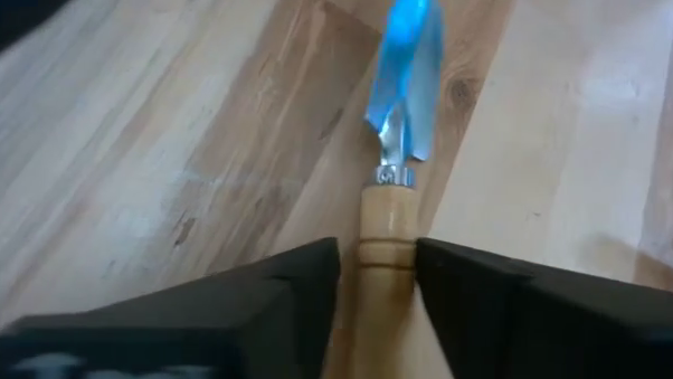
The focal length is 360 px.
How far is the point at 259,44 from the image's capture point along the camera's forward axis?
4.24 inches

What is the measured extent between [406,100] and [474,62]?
0.155 feet

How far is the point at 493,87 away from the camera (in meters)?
0.127

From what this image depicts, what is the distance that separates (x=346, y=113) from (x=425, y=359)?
74 millimetres

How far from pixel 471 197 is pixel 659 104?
0.103m

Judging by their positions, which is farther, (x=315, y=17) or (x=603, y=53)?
(x=603, y=53)

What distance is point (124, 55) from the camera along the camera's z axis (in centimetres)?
9.8

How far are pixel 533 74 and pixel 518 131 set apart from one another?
2.5 centimetres

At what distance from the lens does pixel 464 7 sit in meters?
0.130

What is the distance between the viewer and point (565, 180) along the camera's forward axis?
0.418ft

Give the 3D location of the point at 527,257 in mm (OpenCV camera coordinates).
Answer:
(63, 23, 117)

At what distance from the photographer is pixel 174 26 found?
102 mm

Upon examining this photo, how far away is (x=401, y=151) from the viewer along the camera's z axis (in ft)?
0.319

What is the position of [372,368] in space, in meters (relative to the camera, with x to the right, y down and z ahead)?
(0.009, 0.045, 0.089)

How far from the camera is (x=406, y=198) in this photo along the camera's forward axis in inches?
3.76

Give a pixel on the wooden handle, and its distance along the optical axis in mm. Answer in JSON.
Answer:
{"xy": [387, 229], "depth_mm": 93}

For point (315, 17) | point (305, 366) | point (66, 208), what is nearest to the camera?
point (305, 366)
